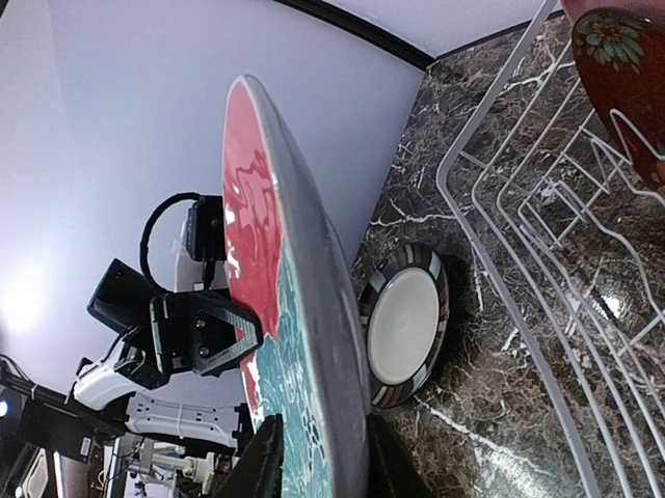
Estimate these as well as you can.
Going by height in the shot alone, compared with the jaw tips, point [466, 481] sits lower.
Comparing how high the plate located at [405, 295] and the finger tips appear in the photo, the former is higher.
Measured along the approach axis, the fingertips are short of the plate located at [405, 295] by 0.338 m.
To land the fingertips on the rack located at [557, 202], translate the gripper 0.221 m to the right, 0.004 m up and 0.216 m forward.
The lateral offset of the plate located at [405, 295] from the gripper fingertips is 0.110 m to the right.
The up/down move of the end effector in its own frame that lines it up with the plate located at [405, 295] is 0.172 m down.
